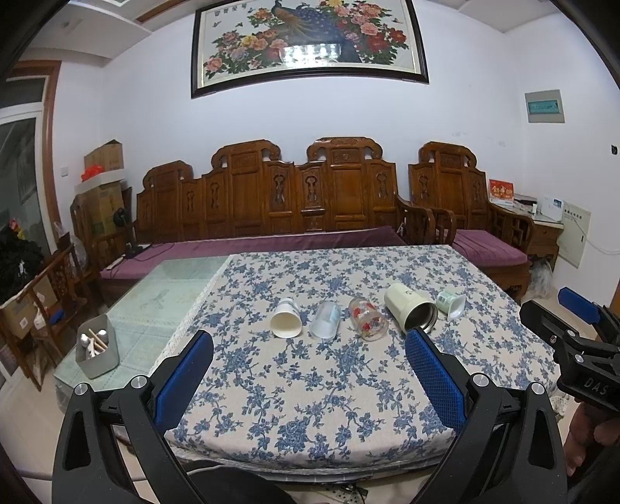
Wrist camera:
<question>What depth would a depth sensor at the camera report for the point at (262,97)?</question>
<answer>The range from the camera to the point at (262,97) is 139.4 centimeters.</answer>
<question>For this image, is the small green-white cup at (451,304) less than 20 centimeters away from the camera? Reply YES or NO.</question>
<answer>NO.</answer>
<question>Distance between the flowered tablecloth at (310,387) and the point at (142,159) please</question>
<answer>Going straight from the flowered tablecloth at (310,387) to the point at (142,159) covers 220.9 centimeters.</answer>
